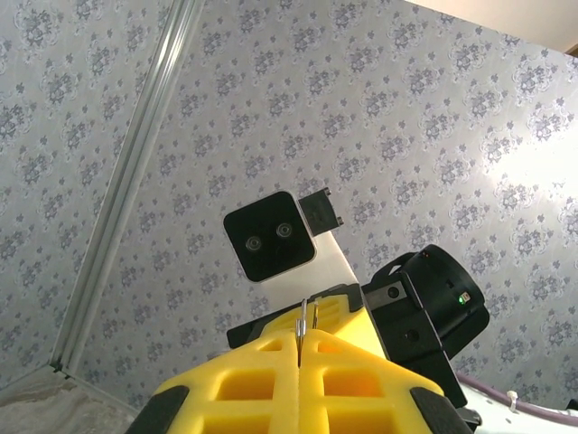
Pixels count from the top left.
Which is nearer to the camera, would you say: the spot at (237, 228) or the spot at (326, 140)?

the spot at (237, 228)

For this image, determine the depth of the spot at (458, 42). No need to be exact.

~625 mm

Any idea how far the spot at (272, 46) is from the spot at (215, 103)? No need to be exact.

~157 mm

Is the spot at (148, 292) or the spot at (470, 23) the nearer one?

the spot at (470, 23)

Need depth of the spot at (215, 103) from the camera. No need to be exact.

~710 mm

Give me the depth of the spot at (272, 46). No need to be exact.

~683 mm

